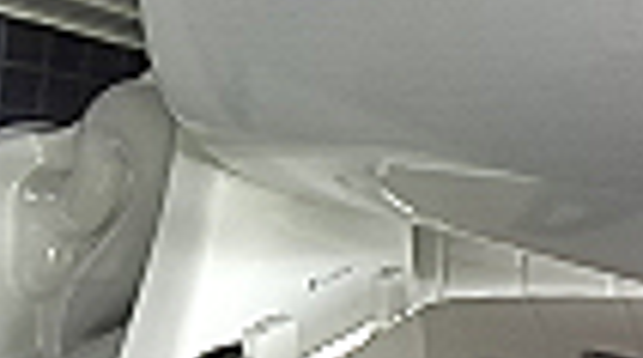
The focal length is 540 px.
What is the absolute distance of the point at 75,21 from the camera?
667 mm

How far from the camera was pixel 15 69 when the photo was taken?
0.626 m

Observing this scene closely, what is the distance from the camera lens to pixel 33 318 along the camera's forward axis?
2.096ft

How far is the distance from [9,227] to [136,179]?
0.221 metres

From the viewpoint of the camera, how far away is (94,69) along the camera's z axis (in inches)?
27.89

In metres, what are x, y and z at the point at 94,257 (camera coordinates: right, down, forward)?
(-0.218, 0.076, 0.517)

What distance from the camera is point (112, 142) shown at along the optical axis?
52.4cm

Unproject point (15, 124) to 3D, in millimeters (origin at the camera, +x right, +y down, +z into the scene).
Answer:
(-364, -65, 630)

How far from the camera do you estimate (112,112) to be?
0.517 m

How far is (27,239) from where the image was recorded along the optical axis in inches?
24.28

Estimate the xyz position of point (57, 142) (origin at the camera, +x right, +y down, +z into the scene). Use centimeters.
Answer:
(-30.6, -4.2, 61.8)

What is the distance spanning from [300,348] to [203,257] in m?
0.107

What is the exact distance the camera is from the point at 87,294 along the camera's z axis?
51.2 cm

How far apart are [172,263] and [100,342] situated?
0.587ft

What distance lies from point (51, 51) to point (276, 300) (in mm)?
493

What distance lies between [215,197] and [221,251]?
3.3 centimetres

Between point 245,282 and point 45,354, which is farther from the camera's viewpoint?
point 45,354

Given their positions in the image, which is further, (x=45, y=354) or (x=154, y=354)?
(x=45, y=354)

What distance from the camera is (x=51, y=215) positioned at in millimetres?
608

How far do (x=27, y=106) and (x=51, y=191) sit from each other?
0.376 feet
